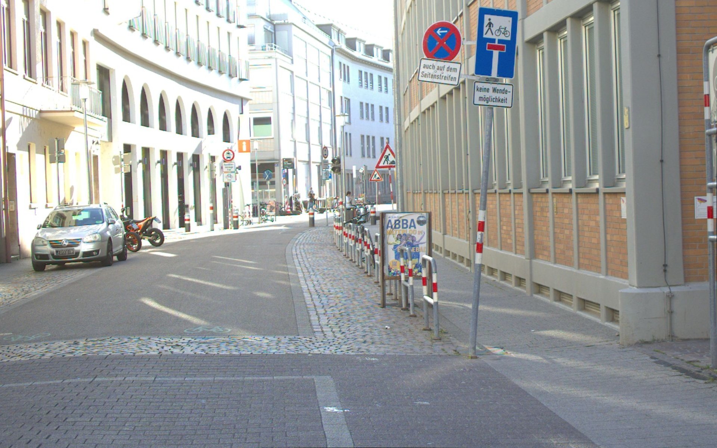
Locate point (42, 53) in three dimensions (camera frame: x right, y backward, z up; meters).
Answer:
(-8.96, -36.51, 4.72)

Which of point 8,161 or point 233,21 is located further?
point 233,21

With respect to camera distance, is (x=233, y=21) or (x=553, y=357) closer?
(x=553, y=357)

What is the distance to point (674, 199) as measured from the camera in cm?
1208

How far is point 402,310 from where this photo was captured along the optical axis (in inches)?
661

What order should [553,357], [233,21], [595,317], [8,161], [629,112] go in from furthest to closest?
[233,21], [8,161], [595,317], [629,112], [553,357]

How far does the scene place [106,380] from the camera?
10625mm

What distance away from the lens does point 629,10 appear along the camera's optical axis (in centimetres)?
1309

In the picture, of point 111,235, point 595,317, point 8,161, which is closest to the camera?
point 595,317

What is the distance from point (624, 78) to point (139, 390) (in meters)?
6.25

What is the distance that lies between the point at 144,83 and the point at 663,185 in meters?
46.1

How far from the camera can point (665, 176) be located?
1207cm

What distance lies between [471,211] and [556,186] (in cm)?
746

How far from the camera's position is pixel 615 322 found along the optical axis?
13.5 metres

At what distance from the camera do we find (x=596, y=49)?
1445cm

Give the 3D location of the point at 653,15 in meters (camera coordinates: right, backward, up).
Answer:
(2.80, -12.05, 1.90)

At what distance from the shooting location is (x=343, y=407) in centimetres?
923

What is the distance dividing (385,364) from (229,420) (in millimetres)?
3028

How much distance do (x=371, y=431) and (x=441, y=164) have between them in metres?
23.2

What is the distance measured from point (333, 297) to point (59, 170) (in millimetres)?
21756

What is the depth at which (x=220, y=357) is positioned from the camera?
466 inches

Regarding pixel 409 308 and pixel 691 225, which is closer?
pixel 691 225

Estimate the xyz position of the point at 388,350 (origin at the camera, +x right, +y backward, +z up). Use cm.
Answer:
(32, -1280, -130)
